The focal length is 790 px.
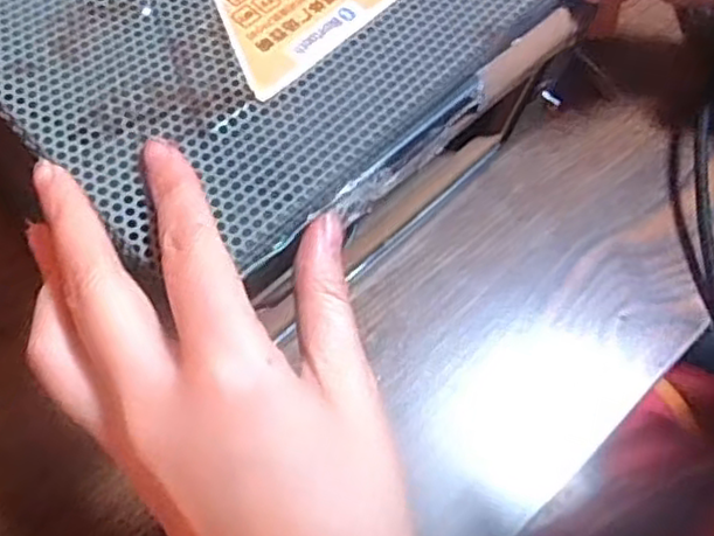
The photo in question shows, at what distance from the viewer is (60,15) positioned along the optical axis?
0.813 feet

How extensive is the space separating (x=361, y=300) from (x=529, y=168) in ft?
0.339

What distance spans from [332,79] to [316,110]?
13mm

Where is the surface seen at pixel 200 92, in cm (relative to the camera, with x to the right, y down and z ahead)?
(-5.0, -5.6, 24.2)

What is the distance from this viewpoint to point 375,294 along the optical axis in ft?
1.106

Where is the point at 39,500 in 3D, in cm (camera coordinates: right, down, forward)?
(-11.2, 7.9, 28.6)

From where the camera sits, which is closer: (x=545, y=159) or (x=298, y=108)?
(x=298, y=108)

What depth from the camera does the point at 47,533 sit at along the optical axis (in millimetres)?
283

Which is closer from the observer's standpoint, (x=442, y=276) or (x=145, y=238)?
(x=145, y=238)

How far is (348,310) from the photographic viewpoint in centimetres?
22.6

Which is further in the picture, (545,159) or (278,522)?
(545,159)

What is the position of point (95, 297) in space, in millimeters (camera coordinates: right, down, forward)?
(-67, 7, 200)

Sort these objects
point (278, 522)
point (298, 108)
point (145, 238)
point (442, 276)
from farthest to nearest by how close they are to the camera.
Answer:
point (442, 276), point (298, 108), point (145, 238), point (278, 522)

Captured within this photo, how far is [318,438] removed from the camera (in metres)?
0.199

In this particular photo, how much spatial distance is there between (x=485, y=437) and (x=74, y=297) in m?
0.180

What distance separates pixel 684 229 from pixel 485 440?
5.35 inches

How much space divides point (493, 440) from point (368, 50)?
16.0 centimetres

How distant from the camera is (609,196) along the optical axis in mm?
369

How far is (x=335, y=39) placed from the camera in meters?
0.256

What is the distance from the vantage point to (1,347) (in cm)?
30.7

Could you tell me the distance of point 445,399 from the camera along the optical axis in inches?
12.87

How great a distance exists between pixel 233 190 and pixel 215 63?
1.86 inches

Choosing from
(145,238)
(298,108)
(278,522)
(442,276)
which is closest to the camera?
(278,522)
